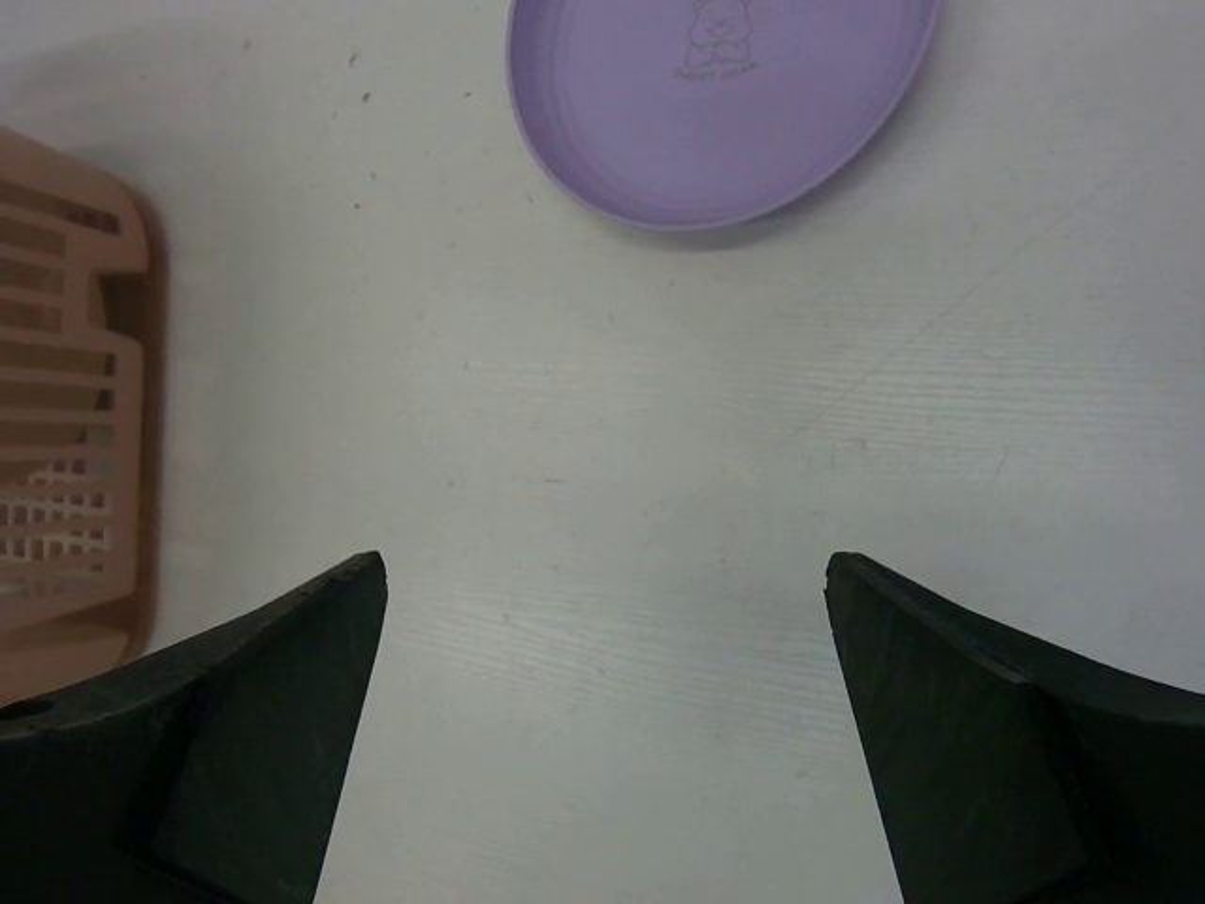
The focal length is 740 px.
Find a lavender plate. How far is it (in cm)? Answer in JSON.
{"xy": [680, 113], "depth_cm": 34.7}
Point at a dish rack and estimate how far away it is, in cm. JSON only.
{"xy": [72, 230], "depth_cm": 42.5}
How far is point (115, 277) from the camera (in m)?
0.46
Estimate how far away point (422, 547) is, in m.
0.41
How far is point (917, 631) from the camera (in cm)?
10.5
